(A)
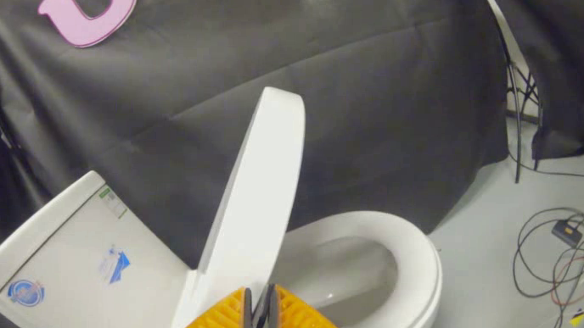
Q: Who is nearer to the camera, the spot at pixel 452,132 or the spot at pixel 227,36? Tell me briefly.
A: Closer: the spot at pixel 227,36
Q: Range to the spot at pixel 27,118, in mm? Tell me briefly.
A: Looks like 479 millimetres.
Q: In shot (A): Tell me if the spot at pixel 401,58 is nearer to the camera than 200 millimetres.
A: no
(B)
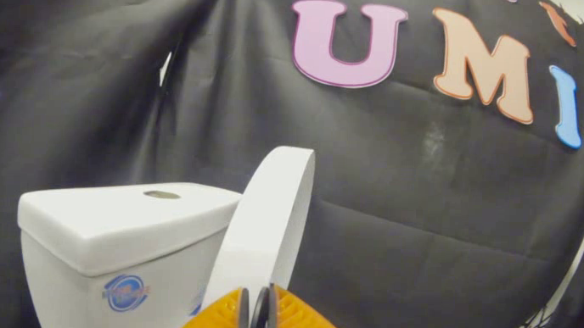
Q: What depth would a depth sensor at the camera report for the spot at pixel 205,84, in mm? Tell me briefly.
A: Roughly 659 millimetres from the viewpoint.
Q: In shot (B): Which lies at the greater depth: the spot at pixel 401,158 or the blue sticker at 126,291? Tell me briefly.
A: The spot at pixel 401,158 is deeper.
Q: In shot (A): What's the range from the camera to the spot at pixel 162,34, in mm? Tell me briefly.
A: Its depth is about 496 millimetres.
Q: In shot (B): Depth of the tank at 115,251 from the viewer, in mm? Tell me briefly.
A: Looks like 151 millimetres.
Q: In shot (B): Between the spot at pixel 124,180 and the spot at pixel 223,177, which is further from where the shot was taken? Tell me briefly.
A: The farther one is the spot at pixel 223,177.
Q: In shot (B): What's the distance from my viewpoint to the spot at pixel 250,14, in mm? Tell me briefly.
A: 712 millimetres, roughly.
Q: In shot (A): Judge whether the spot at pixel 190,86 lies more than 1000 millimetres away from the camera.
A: no
